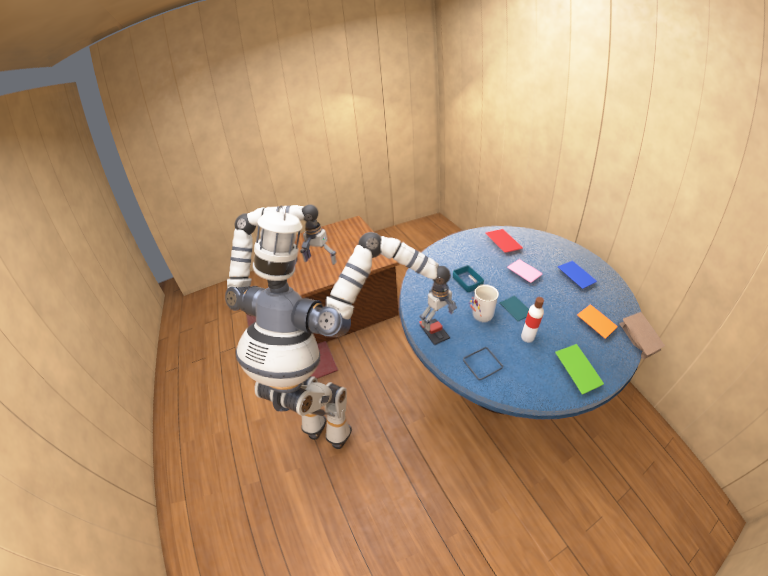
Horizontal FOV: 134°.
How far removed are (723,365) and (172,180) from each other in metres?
3.991

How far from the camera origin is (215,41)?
5.697 feet

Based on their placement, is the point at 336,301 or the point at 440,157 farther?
the point at 440,157

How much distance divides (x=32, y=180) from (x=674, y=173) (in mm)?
3445

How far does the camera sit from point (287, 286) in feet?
3.698

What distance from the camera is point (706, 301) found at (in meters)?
1.122

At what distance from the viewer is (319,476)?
1.572 metres

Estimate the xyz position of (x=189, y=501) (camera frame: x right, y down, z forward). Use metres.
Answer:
(-1.147, 1.259, 1.407)

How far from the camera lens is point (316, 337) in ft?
7.363

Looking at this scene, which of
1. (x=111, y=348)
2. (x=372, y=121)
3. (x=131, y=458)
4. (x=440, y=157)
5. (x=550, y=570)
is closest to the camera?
(x=550, y=570)

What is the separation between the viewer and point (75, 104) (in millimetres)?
1444

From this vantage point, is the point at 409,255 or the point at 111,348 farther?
the point at 111,348

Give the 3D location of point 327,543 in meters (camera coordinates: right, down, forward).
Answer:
(-0.283, 1.280, 1.279)

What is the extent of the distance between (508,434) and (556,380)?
735 mm

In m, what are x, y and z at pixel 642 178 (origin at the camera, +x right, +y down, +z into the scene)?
(1.395, -0.591, 1.315)

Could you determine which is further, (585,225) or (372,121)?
(372,121)

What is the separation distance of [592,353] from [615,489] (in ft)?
3.108

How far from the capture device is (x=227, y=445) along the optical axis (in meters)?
1.712

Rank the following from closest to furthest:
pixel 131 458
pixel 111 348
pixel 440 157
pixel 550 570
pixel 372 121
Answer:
pixel 550 570 → pixel 131 458 → pixel 111 348 → pixel 372 121 → pixel 440 157

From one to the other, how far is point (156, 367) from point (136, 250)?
1.123 m

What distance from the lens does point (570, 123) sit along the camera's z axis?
162.5 cm

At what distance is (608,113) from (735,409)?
5.991ft

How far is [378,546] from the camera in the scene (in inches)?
49.68
